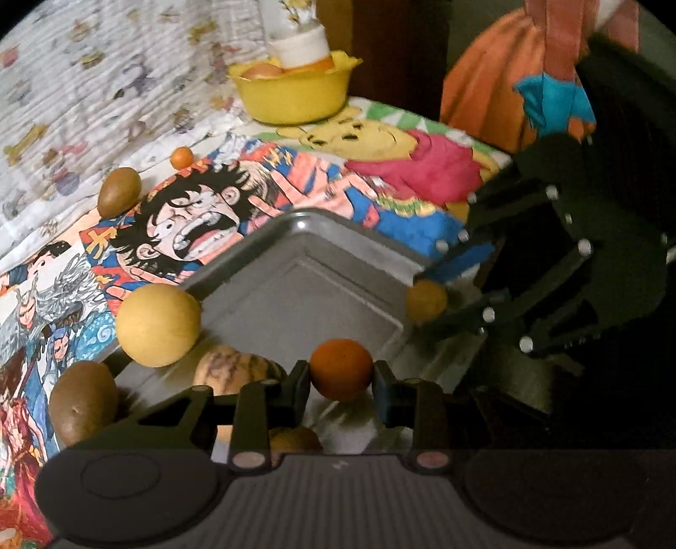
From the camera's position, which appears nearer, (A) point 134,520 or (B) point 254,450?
(A) point 134,520

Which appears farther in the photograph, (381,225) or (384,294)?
(381,225)

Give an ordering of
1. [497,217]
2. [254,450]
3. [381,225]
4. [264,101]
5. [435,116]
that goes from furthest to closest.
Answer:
[435,116]
[264,101]
[381,225]
[497,217]
[254,450]

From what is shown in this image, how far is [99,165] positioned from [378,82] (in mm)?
523

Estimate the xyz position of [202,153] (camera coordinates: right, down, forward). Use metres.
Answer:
(-0.208, -0.209, 0.403)

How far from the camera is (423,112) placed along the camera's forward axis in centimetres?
62.5

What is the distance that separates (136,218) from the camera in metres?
0.31

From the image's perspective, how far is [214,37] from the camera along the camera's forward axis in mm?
347

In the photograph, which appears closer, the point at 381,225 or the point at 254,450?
the point at 254,450

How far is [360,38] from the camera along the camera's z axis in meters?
0.42

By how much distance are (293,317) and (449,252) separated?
11.7 cm

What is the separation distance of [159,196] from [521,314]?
397 millimetres

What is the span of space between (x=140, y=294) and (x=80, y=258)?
205 millimetres

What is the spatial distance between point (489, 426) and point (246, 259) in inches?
9.04

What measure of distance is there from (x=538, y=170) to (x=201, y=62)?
493mm

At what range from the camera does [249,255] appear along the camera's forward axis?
0.26 m

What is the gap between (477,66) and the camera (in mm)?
491

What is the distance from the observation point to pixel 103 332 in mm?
215

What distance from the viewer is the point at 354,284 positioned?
0.24 metres

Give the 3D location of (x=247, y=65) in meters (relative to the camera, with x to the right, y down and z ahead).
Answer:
(-0.168, -0.408, 0.434)

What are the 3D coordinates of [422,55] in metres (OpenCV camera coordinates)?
(0.172, -0.502, 0.504)

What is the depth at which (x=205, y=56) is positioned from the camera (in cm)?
35.8

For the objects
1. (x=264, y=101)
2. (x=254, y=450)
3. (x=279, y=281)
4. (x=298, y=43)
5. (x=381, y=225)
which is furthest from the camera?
(x=264, y=101)
